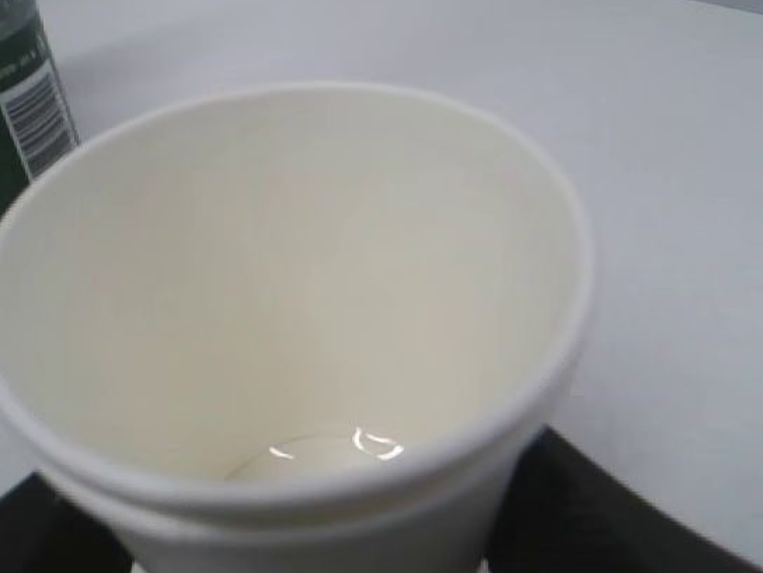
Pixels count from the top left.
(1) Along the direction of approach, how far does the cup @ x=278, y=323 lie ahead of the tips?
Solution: 1.6 cm in the pointing direction.
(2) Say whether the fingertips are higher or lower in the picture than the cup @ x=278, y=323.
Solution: In the picture, the fingertips appear lower than the cup @ x=278, y=323.
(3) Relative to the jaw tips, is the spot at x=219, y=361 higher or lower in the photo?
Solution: The spot at x=219, y=361 is higher in the photo.
